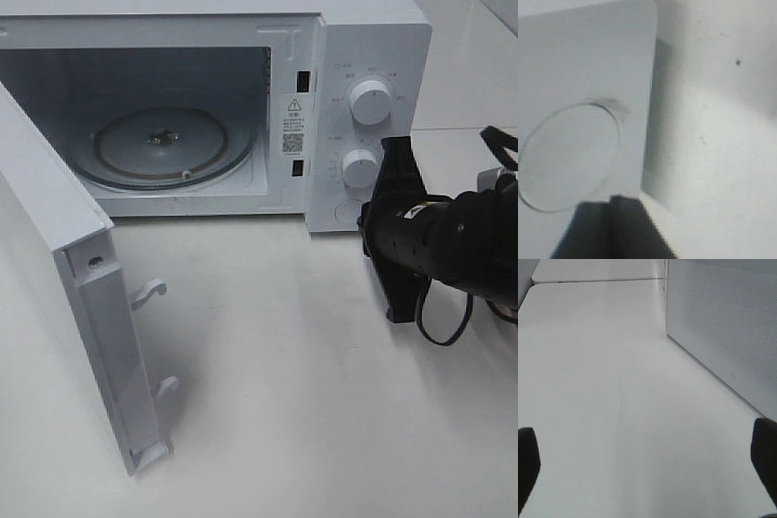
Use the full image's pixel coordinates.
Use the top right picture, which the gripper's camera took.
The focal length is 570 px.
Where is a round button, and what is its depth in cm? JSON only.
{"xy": [568, 156], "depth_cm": 16.2}
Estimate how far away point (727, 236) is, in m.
0.19
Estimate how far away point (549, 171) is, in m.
0.16
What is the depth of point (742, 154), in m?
0.17
